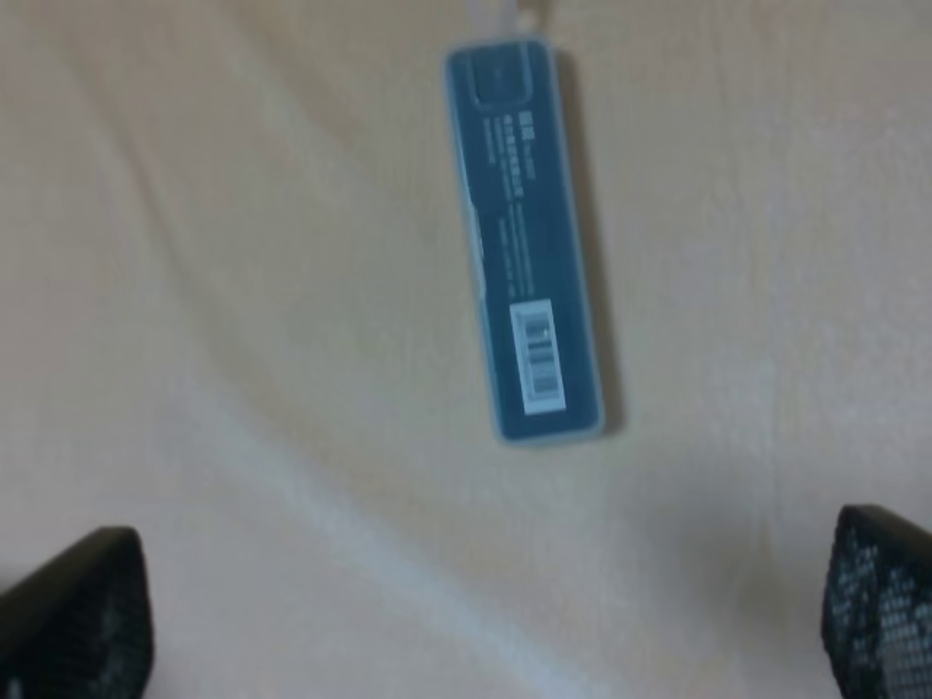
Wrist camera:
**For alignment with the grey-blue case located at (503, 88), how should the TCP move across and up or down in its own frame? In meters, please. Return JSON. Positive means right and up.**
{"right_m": 0.013, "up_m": 0.043}

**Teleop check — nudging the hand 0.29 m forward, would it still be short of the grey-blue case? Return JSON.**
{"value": false}

